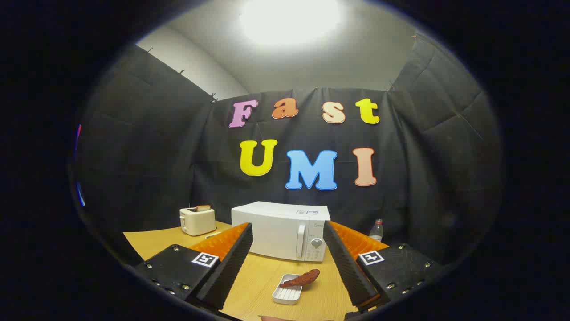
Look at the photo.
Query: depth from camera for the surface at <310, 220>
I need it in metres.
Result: 0.462 m
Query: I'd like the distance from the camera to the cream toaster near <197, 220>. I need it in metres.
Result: 0.609 m
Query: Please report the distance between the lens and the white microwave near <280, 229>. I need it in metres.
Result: 0.481 m
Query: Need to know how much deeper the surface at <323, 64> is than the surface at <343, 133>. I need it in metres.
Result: 0.776 m
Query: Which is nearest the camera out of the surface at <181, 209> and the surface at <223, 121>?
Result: the surface at <181, 209>
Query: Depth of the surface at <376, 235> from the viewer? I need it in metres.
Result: 0.433 m
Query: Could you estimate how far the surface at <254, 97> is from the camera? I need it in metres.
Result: 1.236 m
